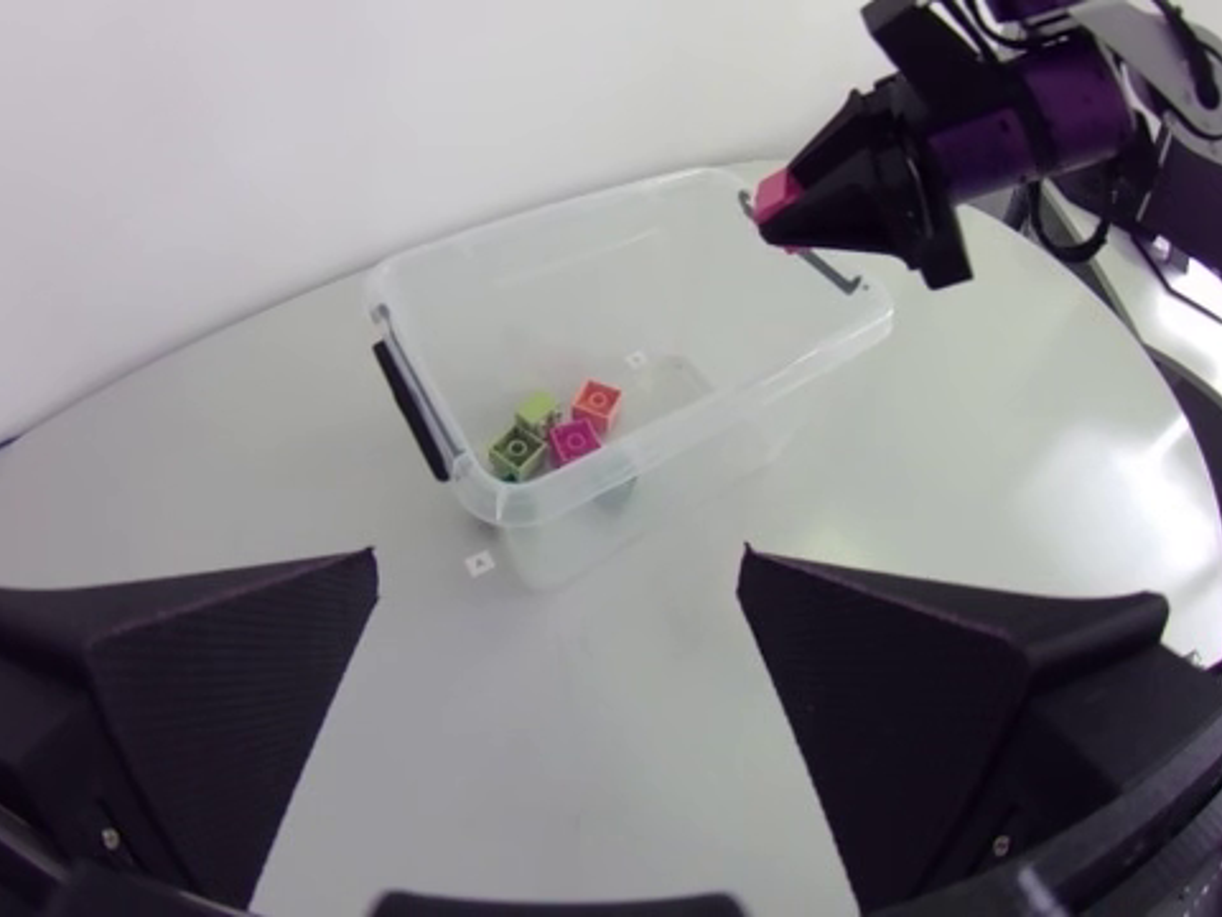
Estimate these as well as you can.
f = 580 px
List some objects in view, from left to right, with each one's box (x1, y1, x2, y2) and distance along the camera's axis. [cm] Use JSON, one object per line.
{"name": "clear plastic storage bin", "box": [369, 171, 891, 586], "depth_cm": 46.3}
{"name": "green cube", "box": [489, 425, 547, 481], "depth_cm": 42.4}
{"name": "green cube", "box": [514, 392, 563, 441], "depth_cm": 43.7}

